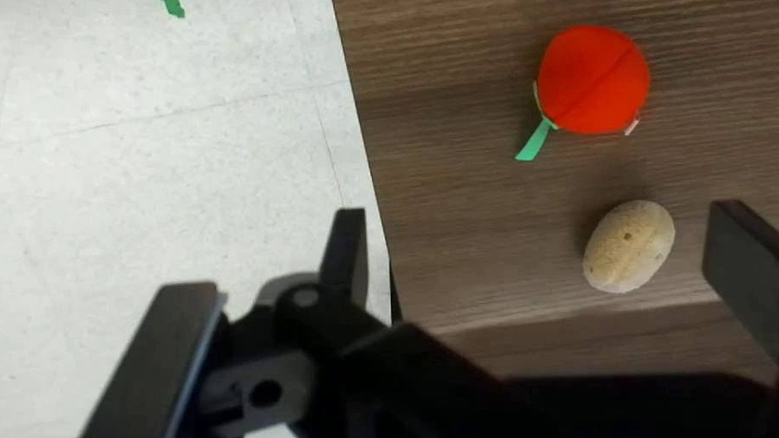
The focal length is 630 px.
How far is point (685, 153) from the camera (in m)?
0.357
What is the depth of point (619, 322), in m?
0.394
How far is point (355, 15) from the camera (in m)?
0.340
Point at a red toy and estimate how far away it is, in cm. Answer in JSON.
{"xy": [593, 80], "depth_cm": 31.7}
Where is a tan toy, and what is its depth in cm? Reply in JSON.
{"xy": [628, 246], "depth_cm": 34.6}
